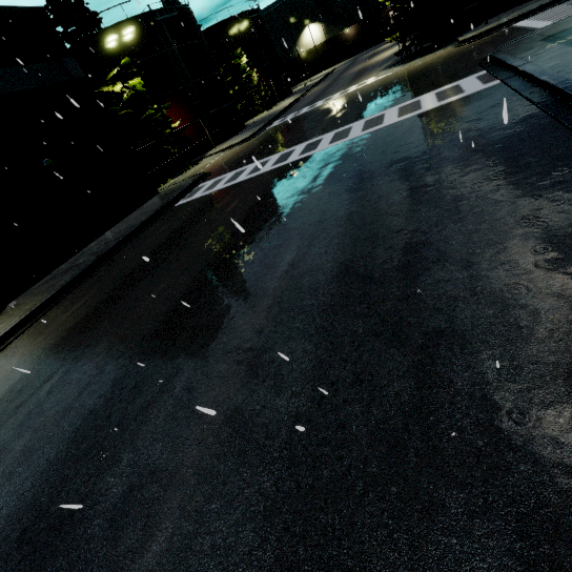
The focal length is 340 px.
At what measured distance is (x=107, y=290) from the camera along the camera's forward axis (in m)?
10.3

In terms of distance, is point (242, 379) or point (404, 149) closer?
point (242, 379)

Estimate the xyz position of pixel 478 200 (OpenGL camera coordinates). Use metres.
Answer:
(3.27, 1.48, -5.79)

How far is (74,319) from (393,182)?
9.40 meters

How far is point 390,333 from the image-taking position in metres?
4.22

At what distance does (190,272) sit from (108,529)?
5812mm

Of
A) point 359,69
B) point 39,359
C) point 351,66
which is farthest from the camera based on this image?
point 351,66

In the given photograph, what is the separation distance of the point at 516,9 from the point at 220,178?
21468mm

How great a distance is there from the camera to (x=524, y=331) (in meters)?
3.52

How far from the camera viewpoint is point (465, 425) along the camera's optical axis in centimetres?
305

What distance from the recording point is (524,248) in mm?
4448

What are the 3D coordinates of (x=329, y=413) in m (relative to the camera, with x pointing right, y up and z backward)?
(0.46, -1.35, -3.68)

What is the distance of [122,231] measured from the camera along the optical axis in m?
16.0

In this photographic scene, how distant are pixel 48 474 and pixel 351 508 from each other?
171 inches

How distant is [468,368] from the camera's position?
345cm

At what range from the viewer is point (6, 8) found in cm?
1494

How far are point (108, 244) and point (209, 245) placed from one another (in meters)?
7.78

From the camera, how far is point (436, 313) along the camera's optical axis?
4174mm

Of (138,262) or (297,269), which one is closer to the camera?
(297,269)

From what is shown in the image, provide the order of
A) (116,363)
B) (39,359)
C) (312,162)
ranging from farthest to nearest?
(312,162) > (39,359) > (116,363)

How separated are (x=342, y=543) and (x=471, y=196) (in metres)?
5.62

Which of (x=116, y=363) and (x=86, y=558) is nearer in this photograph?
(x=86, y=558)

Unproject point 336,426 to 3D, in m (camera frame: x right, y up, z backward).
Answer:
(0.51, -1.42, -3.53)
